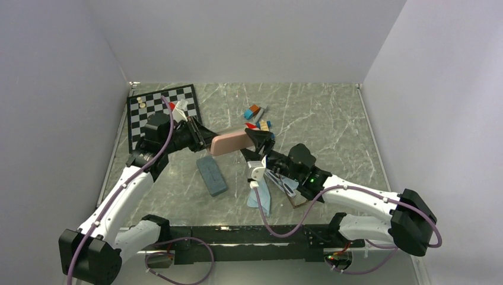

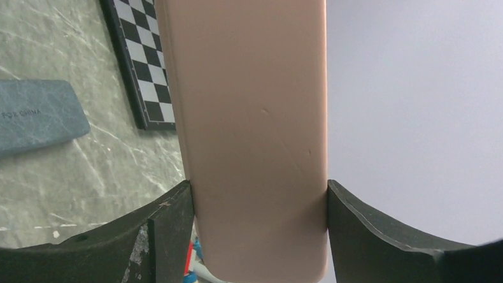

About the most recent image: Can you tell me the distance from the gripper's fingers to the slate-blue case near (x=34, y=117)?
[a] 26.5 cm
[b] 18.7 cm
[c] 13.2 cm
[a] 26.5 cm
